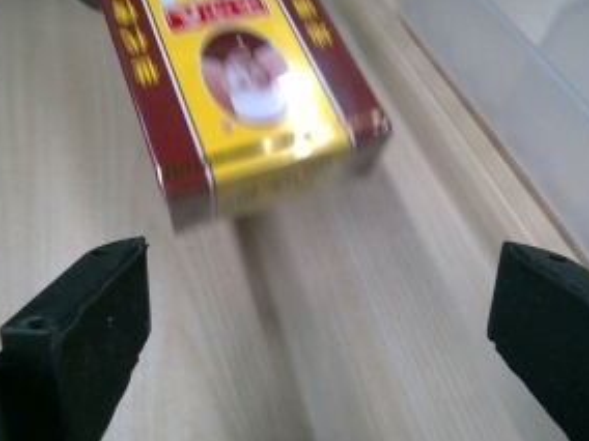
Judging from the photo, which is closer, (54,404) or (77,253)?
(54,404)

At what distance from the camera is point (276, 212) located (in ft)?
0.600

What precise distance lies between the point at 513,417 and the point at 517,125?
0.108 metres

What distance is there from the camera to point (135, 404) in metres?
0.143

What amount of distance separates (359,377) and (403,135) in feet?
0.360

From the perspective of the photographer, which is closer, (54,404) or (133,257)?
(54,404)

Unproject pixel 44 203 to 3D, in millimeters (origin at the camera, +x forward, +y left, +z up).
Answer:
(182, 104, 7)

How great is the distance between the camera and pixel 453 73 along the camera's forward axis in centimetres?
21.7

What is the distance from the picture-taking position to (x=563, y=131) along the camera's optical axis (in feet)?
0.515

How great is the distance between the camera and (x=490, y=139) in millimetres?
204

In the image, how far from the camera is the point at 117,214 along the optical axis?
18.0 cm

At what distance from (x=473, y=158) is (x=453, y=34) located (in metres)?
0.057

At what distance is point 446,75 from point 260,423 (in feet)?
0.591

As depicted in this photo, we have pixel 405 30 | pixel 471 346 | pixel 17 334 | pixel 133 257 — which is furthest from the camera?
pixel 405 30

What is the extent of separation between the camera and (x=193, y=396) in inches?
5.72

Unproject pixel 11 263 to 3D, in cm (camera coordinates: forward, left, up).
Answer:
(16.8, 10.9, -1.7)

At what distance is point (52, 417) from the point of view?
0.060 metres

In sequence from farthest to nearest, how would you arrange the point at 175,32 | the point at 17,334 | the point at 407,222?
the point at 407,222 > the point at 175,32 > the point at 17,334

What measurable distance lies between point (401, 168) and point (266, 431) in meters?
0.118

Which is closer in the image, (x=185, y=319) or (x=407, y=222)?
(x=185, y=319)

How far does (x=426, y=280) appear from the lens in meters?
0.169

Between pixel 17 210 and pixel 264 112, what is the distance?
13.1 cm

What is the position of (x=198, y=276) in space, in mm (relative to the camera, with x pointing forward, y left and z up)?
(167, 36, -21)
